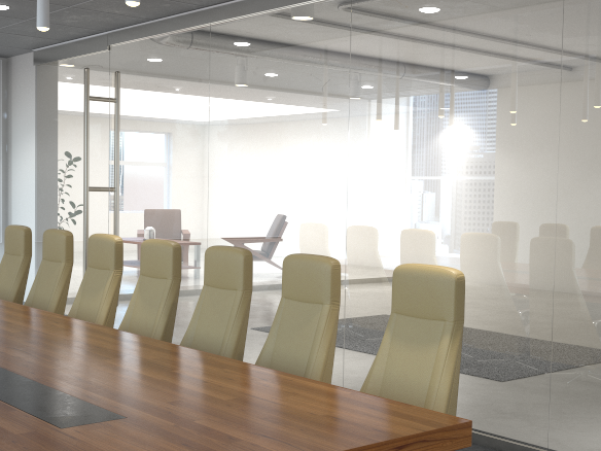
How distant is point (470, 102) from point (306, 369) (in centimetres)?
252

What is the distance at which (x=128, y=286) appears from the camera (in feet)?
33.3

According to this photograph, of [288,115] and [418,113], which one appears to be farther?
[288,115]

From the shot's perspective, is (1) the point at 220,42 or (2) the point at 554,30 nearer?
(2) the point at 554,30

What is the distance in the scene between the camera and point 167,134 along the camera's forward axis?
31.2 feet

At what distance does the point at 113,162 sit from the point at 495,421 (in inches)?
227

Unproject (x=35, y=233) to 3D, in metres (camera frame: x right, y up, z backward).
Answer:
(-3.45, -0.10, -12.01)

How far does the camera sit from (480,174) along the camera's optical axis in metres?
6.34

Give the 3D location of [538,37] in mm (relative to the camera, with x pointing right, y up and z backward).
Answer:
(1560, 1229, -5959)

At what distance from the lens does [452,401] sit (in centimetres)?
425

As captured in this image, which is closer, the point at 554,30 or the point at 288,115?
the point at 554,30

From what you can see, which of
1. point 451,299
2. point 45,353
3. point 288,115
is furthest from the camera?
point 288,115

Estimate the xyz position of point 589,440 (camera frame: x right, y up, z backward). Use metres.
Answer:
(1.82, -1.35, -5.68)

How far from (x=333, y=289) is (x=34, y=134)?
817cm

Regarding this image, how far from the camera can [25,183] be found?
40.4 ft

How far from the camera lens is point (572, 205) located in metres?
5.77

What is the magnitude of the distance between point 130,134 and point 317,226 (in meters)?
3.28

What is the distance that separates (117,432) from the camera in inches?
126

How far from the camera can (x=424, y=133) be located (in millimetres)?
6740

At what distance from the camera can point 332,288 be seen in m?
4.92

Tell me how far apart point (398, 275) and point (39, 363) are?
181 centimetres

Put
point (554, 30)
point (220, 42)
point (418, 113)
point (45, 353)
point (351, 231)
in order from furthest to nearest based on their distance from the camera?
point (220, 42) → point (351, 231) → point (418, 113) → point (554, 30) → point (45, 353)

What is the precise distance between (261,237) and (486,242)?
2563 millimetres
